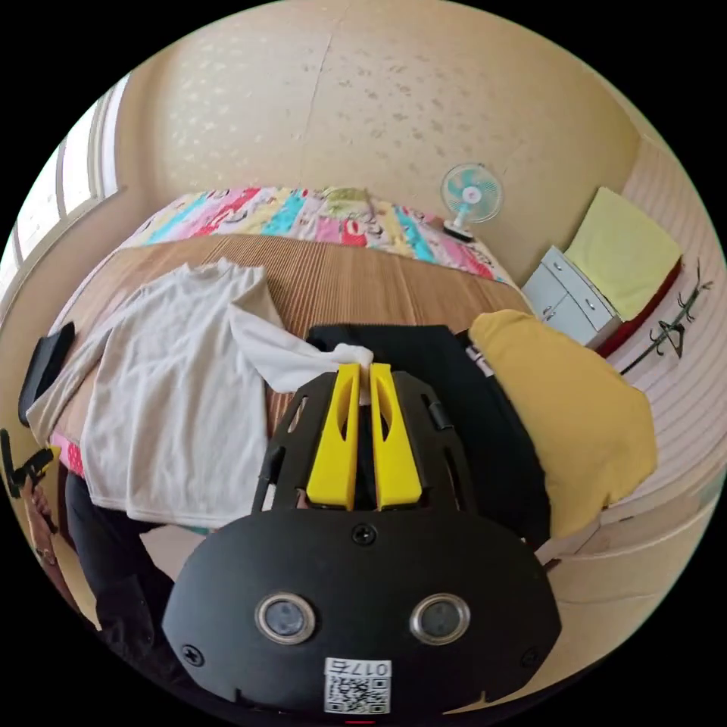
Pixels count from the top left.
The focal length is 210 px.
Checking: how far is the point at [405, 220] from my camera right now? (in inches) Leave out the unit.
47.0
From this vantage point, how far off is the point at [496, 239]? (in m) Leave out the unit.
1.450
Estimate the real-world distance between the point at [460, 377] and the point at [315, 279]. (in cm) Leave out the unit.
57.5
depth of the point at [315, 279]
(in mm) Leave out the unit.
675
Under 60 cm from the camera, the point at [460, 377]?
Yes
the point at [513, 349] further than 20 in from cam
No
